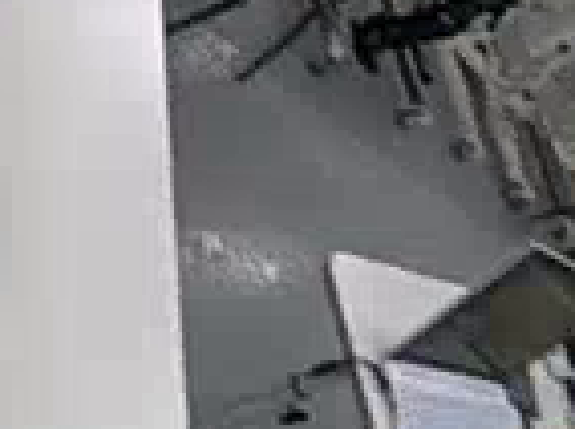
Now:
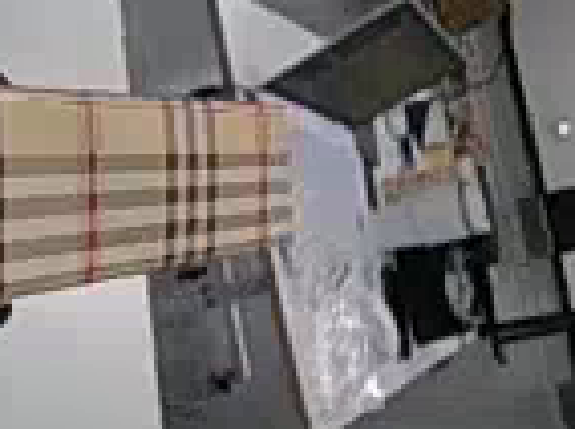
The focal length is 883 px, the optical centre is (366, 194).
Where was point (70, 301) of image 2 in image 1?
out of view
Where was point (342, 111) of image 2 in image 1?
[488, 364]
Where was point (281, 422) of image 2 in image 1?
out of view
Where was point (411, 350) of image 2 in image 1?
out of view
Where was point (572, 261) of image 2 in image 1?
out of view
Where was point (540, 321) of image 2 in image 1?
out of view
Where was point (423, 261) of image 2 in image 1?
out of view
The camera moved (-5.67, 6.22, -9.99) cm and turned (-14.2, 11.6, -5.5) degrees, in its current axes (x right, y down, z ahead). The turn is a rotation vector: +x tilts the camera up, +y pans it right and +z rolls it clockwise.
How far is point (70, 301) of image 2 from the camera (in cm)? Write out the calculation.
In image 1: out of view, so can't triangulate
Estimated depth ≈ 52.4 cm
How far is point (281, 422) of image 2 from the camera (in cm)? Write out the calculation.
In image 1: out of view, so can't triangulate
Estimated depth ≈ 254.7 cm
